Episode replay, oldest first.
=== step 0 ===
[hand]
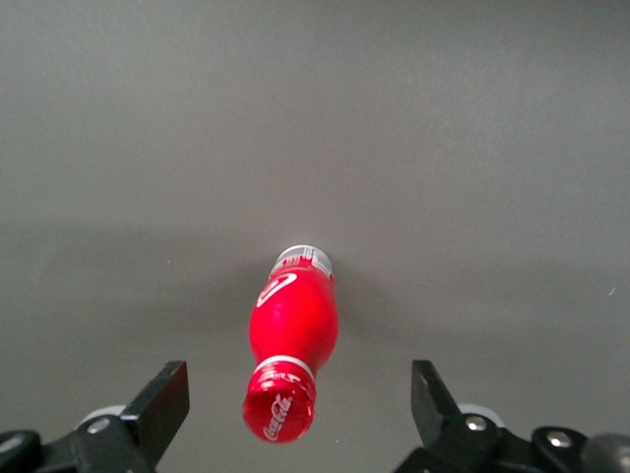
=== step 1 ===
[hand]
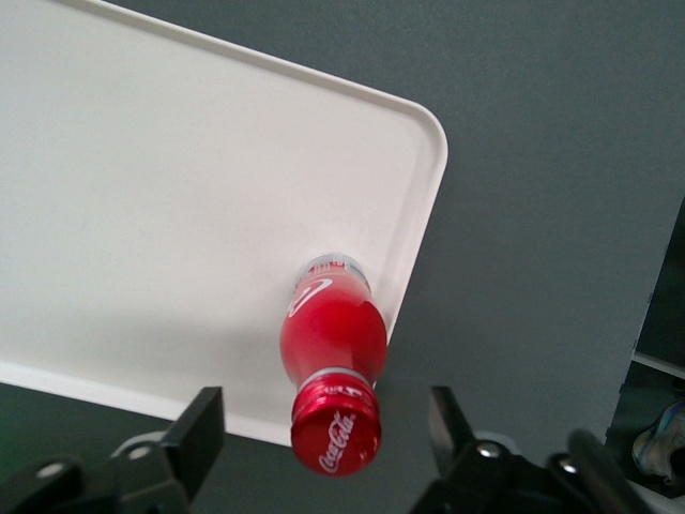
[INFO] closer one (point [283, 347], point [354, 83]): point [283, 347]
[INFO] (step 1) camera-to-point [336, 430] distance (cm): 14
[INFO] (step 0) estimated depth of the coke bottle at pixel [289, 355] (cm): 18
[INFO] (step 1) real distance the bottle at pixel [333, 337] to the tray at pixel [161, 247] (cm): 16
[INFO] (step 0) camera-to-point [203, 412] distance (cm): 34
